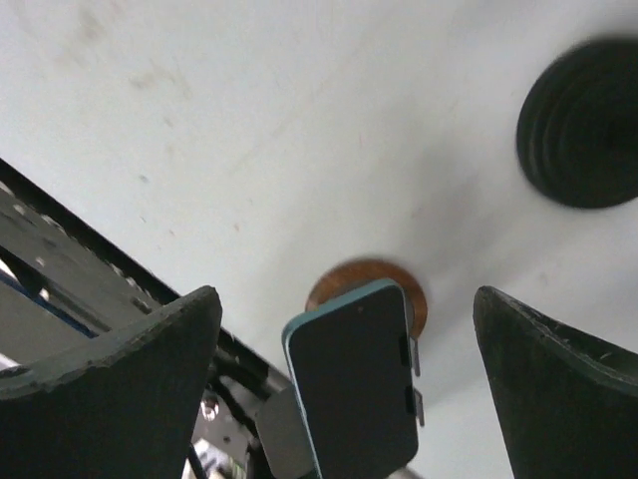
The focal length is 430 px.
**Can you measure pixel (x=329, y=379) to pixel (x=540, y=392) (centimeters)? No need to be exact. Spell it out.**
fifteen centimetres

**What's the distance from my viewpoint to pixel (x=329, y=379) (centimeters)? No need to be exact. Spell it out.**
twenty-three centimetres

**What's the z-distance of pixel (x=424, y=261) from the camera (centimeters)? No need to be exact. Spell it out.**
thirty-two centimetres

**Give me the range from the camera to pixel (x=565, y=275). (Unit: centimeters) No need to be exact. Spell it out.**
thirty-two centimetres

